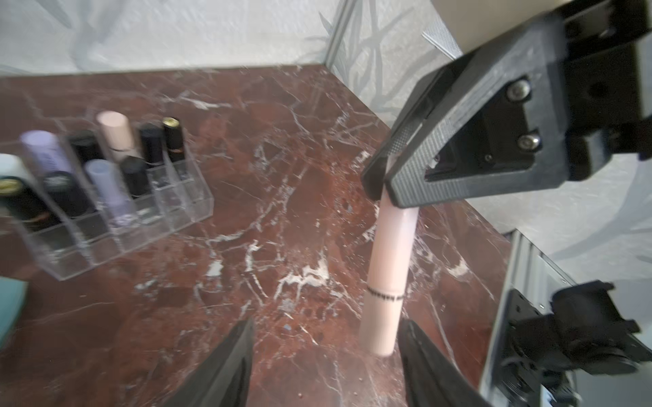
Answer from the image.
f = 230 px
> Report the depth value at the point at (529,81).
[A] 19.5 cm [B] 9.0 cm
B
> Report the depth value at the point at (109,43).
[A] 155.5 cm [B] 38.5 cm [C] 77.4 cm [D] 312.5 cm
B
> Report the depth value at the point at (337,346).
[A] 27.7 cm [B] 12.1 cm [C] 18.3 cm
A
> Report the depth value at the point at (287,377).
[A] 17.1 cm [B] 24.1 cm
B
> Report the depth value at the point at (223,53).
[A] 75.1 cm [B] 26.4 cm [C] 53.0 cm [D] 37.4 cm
C
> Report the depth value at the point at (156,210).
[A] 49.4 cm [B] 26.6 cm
B
